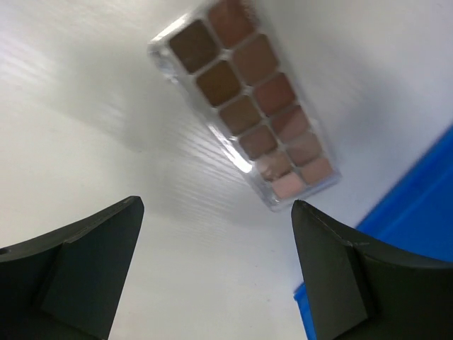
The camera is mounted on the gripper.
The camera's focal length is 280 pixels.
(1) Camera-to-blue tray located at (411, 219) range?
Solution: 18.8 cm
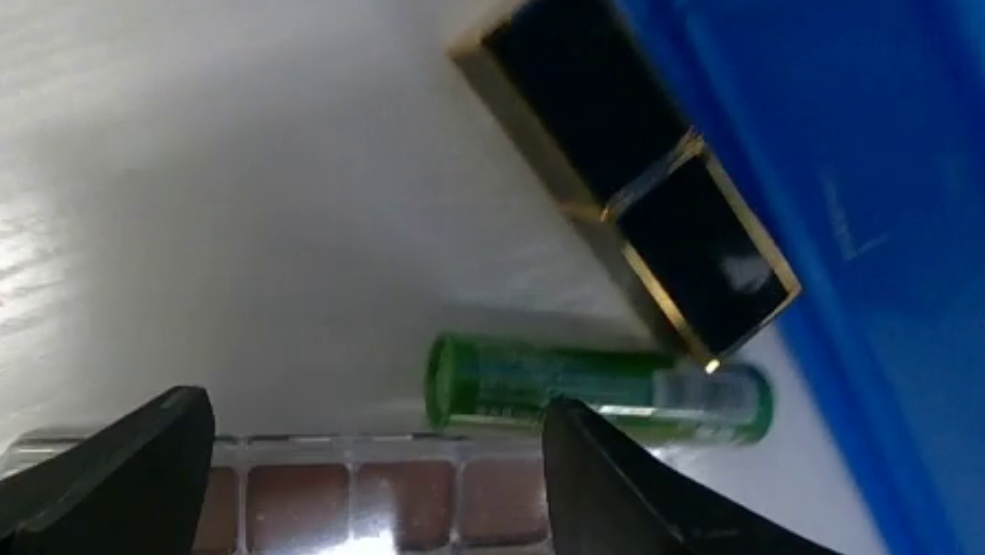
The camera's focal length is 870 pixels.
(2) Camera-to-green tube range?
Solution: 16.8 cm
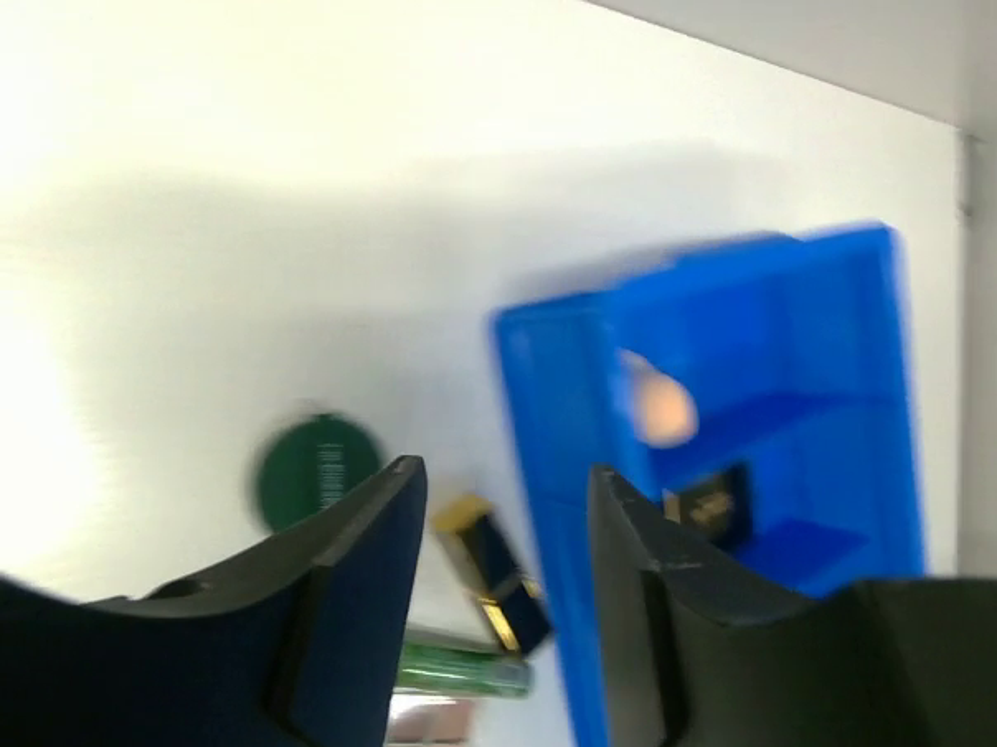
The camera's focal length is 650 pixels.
(3) Camera-to-green tube range?
Solution: 26.6 cm
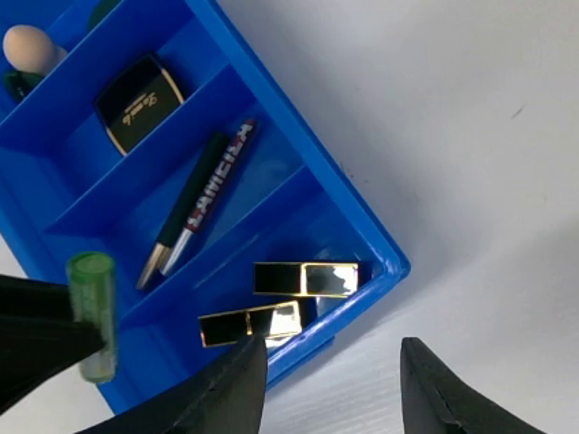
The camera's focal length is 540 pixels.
(4) Camera-to-blue tray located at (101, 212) range?
Solution: 38.1 cm
